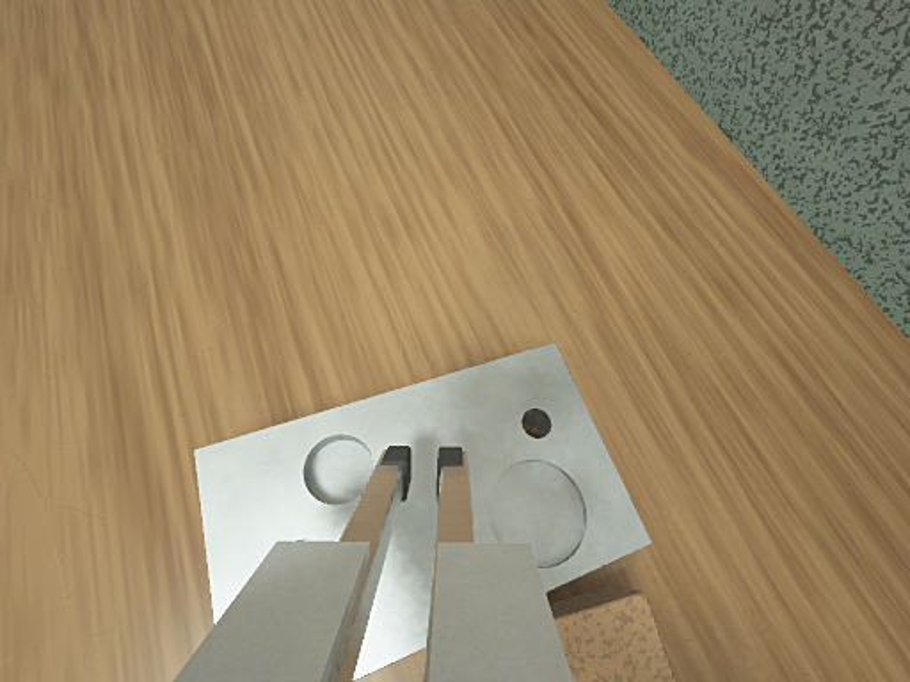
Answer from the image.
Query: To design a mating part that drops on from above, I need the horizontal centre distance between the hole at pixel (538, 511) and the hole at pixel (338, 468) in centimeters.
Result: 9.6
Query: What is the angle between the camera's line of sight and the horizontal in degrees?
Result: 64
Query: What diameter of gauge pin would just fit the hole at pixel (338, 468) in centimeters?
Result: 3.2
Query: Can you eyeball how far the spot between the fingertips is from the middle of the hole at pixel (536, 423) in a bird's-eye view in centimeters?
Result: 6.6
